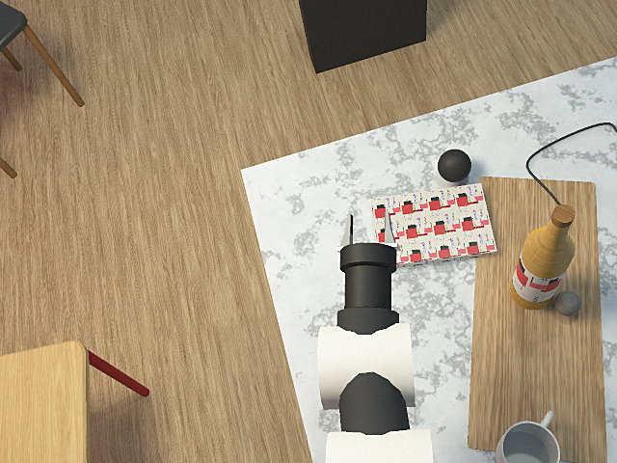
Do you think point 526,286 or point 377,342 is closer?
point 377,342

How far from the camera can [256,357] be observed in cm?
200.4

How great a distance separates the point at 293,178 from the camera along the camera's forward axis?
1384 mm

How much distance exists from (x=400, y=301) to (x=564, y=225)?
38.0cm

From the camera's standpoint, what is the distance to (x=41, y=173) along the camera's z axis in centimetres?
245.3

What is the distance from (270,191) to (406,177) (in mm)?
287

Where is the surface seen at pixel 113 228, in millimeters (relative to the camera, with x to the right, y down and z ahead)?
(-689, -12, 2295)

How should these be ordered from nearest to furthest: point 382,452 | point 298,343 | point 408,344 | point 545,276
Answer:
point 382,452
point 408,344
point 545,276
point 298,343

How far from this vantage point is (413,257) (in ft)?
4.073

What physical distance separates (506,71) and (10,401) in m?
1.909

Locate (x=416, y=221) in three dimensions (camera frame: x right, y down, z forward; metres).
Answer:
(0.213, -0.020, 1.274)

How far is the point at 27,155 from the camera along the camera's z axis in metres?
2.501

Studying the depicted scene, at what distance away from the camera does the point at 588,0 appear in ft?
8.007

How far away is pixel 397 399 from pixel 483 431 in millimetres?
387

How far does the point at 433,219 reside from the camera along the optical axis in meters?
1.271

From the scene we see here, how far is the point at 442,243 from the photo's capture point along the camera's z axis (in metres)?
1.245

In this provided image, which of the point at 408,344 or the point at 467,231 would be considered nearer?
the point at 408,344

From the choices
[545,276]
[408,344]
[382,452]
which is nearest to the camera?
[382,452]

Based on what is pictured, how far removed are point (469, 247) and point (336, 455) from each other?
0.620 meters

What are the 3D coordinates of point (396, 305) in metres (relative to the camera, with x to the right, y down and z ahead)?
(0.166, 0.139, 1.224)

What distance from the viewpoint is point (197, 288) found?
2139 mm

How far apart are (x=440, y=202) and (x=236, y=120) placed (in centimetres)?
131.1
